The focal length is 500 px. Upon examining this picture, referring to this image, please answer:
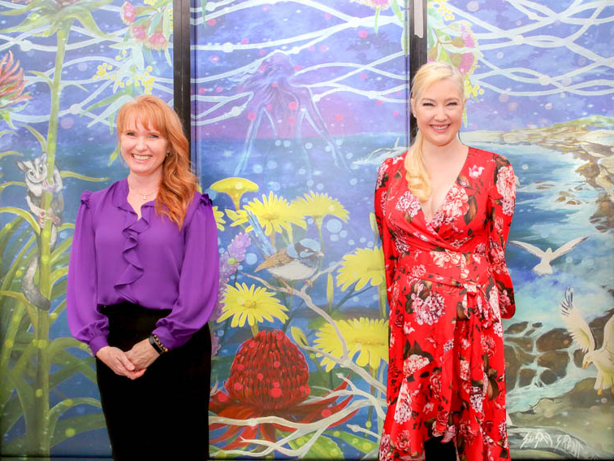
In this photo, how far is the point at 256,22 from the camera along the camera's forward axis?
91.5 inches

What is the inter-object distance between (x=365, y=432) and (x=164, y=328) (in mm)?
1208

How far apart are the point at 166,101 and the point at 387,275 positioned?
129 centimetres

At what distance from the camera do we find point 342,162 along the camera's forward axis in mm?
2326

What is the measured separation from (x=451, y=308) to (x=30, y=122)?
2086 millimetres

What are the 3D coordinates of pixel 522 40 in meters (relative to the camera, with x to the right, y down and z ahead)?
(0.99, -0.87, 2.28)

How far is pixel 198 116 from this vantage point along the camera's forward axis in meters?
2.34

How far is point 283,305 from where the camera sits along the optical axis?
2.36m

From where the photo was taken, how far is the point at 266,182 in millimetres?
2346

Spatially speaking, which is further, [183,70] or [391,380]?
[183,70]

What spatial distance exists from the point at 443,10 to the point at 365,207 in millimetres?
956

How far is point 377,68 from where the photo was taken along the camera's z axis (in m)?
2.30

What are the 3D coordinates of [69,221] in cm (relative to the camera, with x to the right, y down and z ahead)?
(-113, -4, 239)

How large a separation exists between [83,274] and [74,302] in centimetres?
10

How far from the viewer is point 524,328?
2327 mm

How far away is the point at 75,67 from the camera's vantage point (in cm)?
236

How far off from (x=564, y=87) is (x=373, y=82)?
88 centimetres

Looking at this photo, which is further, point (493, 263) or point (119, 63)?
point (119, 63)

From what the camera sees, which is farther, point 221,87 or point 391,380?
point 221,87

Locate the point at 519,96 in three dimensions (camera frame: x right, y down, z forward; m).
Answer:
(0.98, -0.62, 2.29)

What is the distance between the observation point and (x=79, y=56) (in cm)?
236
